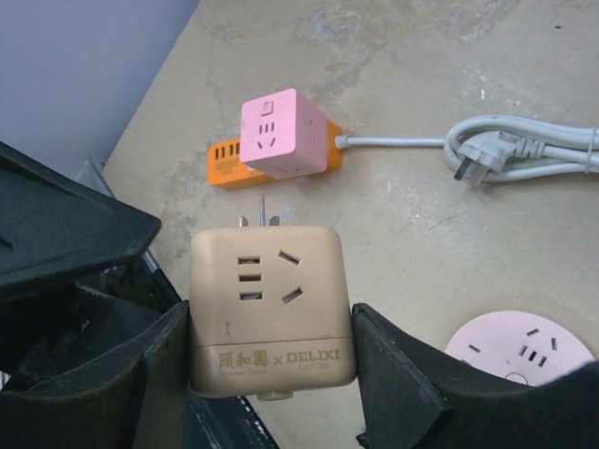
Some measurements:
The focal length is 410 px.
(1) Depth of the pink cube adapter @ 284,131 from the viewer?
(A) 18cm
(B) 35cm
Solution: (B)
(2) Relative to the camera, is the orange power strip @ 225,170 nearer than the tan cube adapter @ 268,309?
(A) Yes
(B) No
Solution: (B)
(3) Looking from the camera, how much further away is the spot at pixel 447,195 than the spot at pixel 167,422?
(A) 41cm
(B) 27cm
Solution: (B)
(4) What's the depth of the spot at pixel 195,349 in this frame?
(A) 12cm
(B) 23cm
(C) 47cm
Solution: (A)
